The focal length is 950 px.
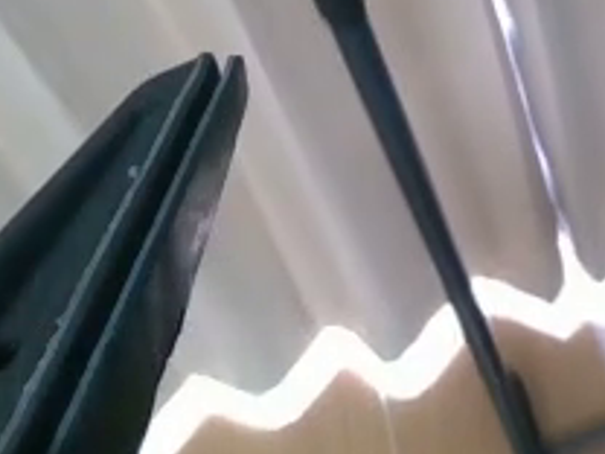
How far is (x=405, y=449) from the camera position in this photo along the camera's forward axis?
3.724 ft

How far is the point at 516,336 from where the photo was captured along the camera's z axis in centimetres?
117.2

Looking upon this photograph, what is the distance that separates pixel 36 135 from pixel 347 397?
1.735ft

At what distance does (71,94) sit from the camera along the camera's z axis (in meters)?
0.823

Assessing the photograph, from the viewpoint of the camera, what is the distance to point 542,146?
3.006 feet

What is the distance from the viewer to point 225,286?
41.01 inches

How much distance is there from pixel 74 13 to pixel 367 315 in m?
0.479

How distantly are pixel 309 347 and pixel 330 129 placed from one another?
362 mm

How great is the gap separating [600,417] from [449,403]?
181 millimetres

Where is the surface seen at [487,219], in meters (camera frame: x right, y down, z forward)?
(0.199, -0.007, 1.002)

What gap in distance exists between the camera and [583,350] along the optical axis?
1125 mm

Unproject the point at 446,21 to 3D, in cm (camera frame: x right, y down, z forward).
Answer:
(12.3, -17.4, 78.8)

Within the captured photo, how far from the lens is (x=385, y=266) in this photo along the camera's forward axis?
103.7 cm

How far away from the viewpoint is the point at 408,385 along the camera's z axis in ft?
3.834

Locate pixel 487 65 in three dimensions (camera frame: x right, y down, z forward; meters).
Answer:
(0.165, -0.143, 0.825)

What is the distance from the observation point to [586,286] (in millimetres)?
1115
